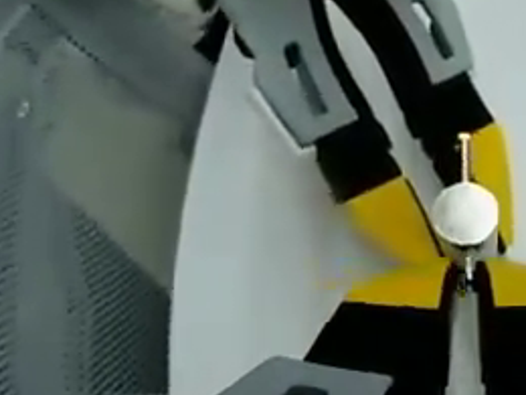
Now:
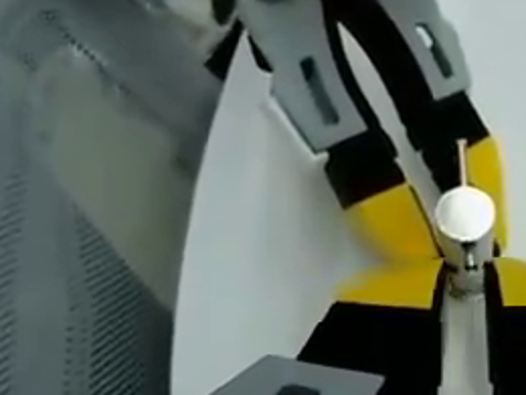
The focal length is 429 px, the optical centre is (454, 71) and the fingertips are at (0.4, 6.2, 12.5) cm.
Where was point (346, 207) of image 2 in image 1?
[340, 203]
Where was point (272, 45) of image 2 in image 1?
[252, 32]
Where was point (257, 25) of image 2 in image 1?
[236, 10]
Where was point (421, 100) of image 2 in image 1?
[419, 84]
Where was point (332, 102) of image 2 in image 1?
[320, 90]
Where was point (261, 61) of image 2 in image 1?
[244, 48]
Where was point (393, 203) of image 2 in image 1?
[388, 199]
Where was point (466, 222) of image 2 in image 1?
[465, 225]
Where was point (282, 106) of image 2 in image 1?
[265, 97]
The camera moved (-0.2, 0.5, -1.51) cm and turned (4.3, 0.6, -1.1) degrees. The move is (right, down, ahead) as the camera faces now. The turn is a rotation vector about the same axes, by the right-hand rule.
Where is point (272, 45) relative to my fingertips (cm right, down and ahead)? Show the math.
In image 1: (252, 32)
Lens distortion: too large to triangulate
Depth: about 14.5 cm
Right of the camera: about -6.6 cm
Down from the camera: about -0.9 cm
Offset = (right, down, depth) - fingertips = (-6.6, -0.9, 14.5) - (0.4, 6.2, 12.5) = (-7.0, -7.1, 2.0) cm
Between the fingers? no
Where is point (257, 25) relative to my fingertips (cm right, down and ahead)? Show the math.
In image 1: (236, 10)
Lens distortion: too large to triangulate
Depth: about 14.4 cm
Right of the camera: about -7.2 cm
Down from the camera: about -1.7 cm
Offset = (right, down, depth) - fingertips = (-7.2, -1.7, 14.4) - (0.4, 6.2, 12.5) = (-7.6, -7.9, 1.9) cm
Between the fingers? no
